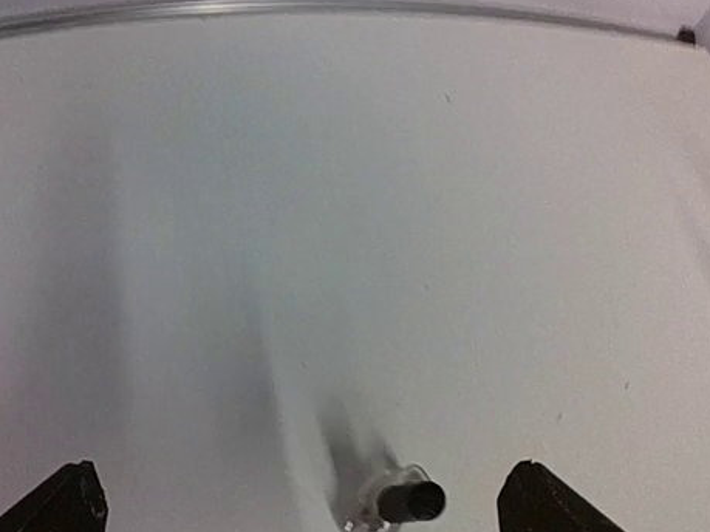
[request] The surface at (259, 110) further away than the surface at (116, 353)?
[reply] Yes
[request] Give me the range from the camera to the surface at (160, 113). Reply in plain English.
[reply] It's roughly 28.4 centimetres from the lens.
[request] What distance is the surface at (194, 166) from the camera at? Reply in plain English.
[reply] The camera is 27.4 centimetres from the surface at (194, 166).
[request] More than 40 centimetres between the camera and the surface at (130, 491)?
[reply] No
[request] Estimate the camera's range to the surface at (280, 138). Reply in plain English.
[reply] I'd estimate 29.5 centimetres.
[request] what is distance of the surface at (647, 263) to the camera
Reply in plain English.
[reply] Roughly 31.7 centimetres from the viewpoint.
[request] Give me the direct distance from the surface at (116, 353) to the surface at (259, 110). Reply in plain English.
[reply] Best guess: 16.4 centimetres.
